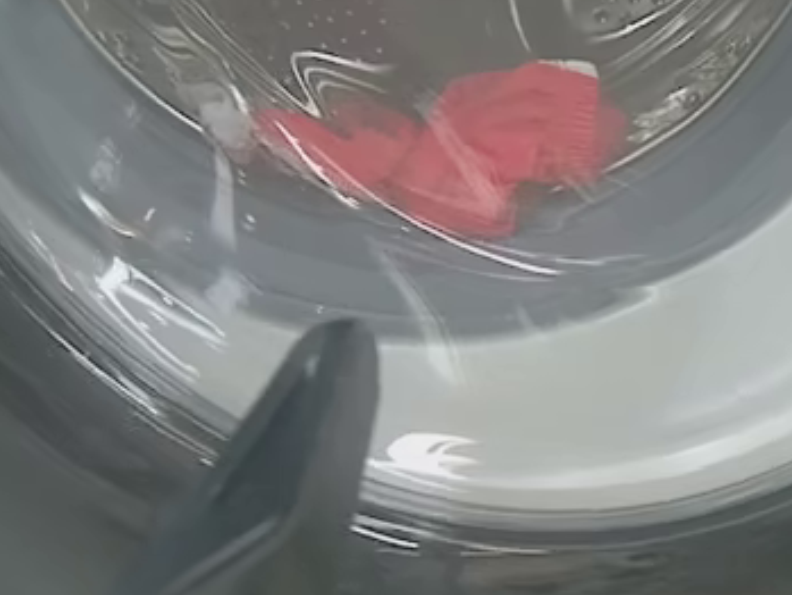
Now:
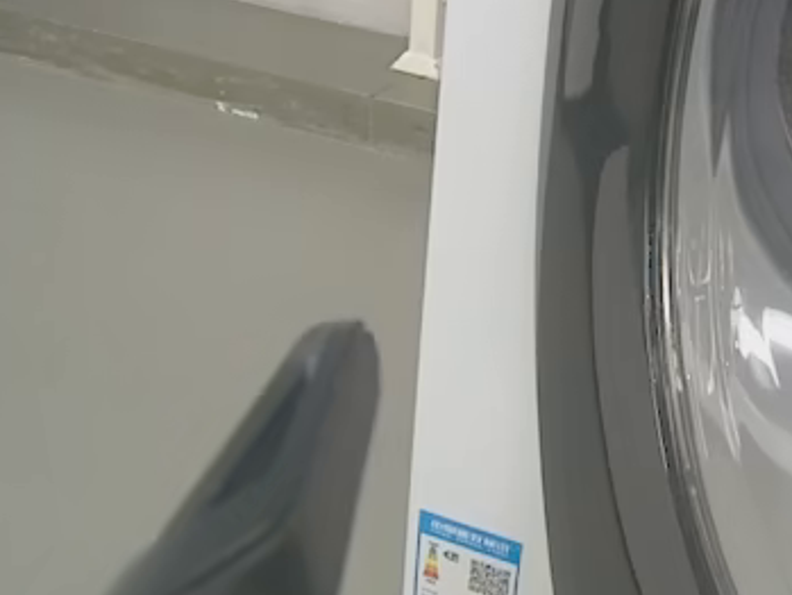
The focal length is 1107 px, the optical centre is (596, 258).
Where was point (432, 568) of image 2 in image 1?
out of view
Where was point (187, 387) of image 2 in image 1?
out of view
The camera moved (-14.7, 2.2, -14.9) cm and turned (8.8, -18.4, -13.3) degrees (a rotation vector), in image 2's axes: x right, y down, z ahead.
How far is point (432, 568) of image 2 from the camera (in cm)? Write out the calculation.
Match in image 1: out of view, so can't triangulate
Depth by eye ≈ 68.8 cm
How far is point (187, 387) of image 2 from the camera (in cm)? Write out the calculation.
Match in image 1: out of view, so can't triangulate
Depth by eye ≈ 100.0 cm
